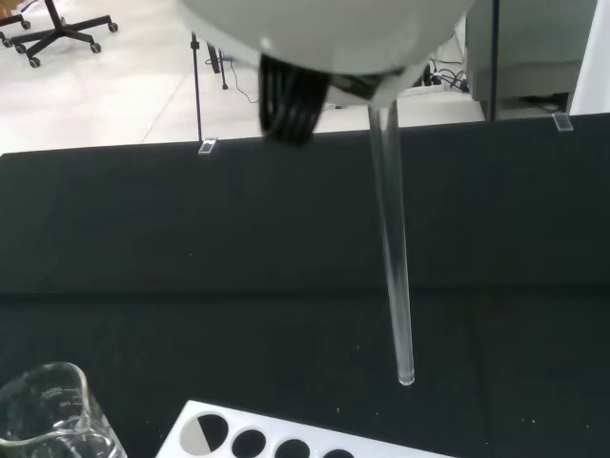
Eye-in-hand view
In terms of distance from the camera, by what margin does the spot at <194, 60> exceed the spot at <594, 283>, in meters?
About 1.727 metres further away.
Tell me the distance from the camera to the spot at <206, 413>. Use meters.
0.385 metres.
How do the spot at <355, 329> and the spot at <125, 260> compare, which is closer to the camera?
The spot at <355, 329>, I think.
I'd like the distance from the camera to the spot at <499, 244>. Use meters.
Maybe 0.608 metres.
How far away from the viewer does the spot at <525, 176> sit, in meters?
It's about 0.699 metres away.
